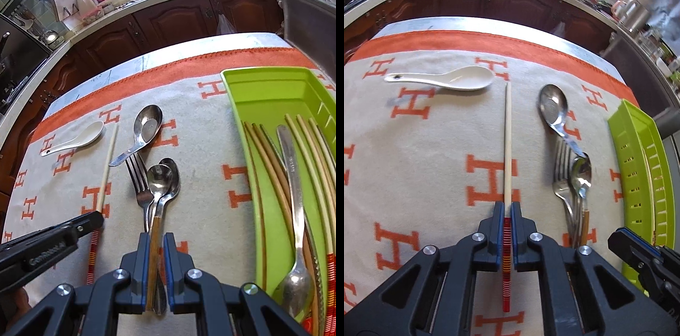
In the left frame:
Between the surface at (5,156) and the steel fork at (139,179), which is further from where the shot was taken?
surface at (5,156)

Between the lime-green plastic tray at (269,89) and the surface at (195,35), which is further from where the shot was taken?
surface at (195,35)

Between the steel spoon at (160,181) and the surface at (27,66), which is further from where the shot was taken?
surface at (27,66)

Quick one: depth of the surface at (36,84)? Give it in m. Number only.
0.493

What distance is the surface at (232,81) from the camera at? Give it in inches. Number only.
7.3

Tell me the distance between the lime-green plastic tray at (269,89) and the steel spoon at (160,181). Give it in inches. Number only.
6.8

